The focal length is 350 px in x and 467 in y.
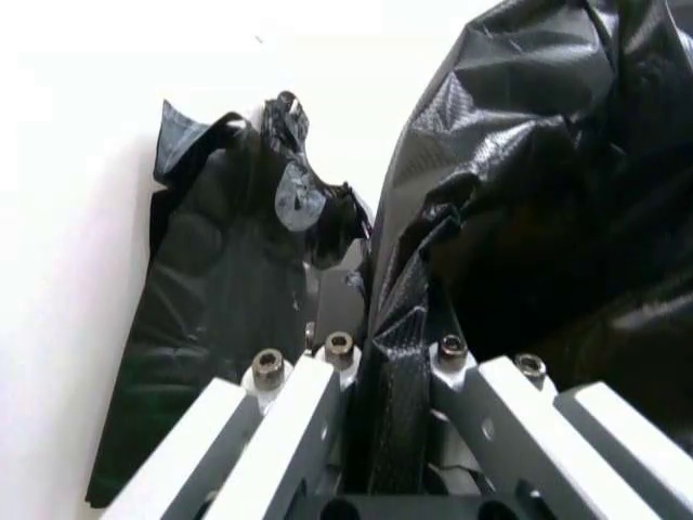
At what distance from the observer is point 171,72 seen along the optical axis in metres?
0.395

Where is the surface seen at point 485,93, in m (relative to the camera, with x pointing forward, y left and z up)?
(0.119, -0.048, 0.043)

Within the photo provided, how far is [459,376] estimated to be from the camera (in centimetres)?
9.3

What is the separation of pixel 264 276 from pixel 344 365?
38.0cm

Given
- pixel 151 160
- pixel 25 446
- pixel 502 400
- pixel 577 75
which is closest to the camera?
pixel 502 400

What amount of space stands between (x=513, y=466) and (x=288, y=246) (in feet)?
1.365

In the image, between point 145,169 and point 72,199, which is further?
point 145,169

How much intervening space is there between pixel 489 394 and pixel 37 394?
0.403 m

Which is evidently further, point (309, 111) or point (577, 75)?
point (309, 111)

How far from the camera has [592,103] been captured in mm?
119

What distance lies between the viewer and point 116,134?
35.5 centimetres

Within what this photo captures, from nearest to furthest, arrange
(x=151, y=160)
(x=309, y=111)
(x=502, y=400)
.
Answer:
(x=502, y=400) → (x=151, y=160) → (x=309, y=111)

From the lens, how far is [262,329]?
45.8cm

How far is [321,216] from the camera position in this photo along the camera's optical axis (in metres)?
0.460

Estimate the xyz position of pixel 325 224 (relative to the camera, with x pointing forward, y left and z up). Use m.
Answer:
(0.474, 0.026, 0.037)

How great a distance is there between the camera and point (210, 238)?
0.407 meters

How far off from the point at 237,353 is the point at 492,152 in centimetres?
38.8

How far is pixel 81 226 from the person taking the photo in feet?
1.105

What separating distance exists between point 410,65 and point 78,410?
812mm

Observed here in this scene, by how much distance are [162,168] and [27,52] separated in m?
0.121

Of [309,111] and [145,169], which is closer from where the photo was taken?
[145,169]

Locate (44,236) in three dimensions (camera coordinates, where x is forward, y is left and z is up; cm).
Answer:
(31.5, 27.1, 1.7)

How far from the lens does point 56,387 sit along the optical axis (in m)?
0.331
